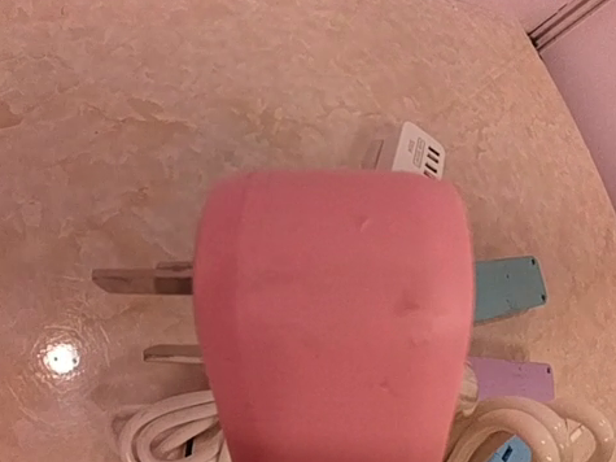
Q: Less than 90 cm from the camera: is that where pixel x=348, y=149 is? Answer yes or no.
A: yes
Q: Which is the more distant of pixel x=156, y=345 and pixel x=344, y=116? Reply in plain English.
A: It would be pixel x=344, y=116.
Q: For my depth test, please say which of pixel x=84, y=87 and pixel x=547, y=52 is the farther object. Reply in plain English.
A: Pixel x=547, y=52 lies farther out.
Q: what's the real distance pixel x=84, y=87 to pixel x=116, y=140
Reply in plain English.
A: I get 5.2 cm.
Q: How far back from the lens is pixel x=116, y=140? Reply in plain English.
A: The depth is 29.4 cm.
